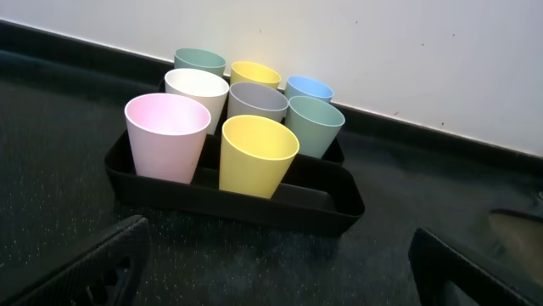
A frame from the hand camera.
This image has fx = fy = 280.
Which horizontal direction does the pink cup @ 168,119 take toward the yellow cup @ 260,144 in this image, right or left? Right
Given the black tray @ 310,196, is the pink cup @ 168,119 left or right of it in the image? Left
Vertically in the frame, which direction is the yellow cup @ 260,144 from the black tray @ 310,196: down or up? Up
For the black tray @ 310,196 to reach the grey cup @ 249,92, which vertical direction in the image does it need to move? Up
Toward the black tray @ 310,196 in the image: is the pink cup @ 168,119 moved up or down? Down
